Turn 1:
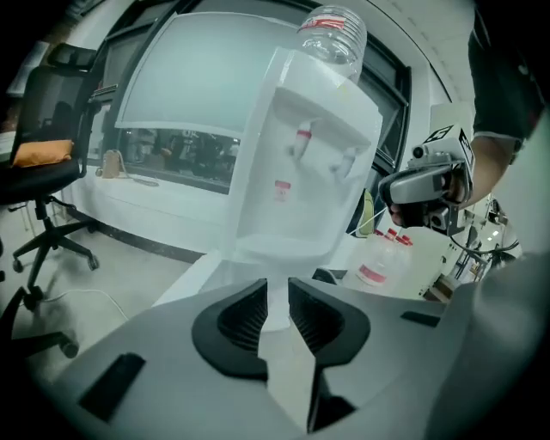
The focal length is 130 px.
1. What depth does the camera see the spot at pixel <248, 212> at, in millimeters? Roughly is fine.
253 mm
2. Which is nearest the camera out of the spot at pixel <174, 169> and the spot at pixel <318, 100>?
the spot at pixel <318, 100>
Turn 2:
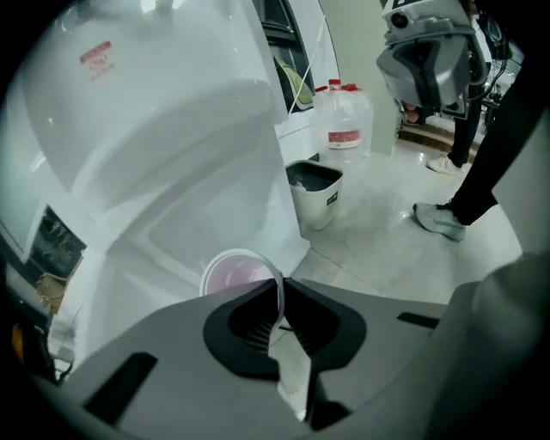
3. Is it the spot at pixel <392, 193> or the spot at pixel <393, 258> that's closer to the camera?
the spot at pixel <393, 258>
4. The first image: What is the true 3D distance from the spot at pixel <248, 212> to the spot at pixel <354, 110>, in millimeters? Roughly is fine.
302 mm
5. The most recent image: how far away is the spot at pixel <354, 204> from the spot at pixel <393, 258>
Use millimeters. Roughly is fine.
278 mm
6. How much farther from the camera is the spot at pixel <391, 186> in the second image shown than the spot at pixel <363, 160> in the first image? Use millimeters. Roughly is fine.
315 mm
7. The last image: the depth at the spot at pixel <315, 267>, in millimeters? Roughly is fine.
392 mm
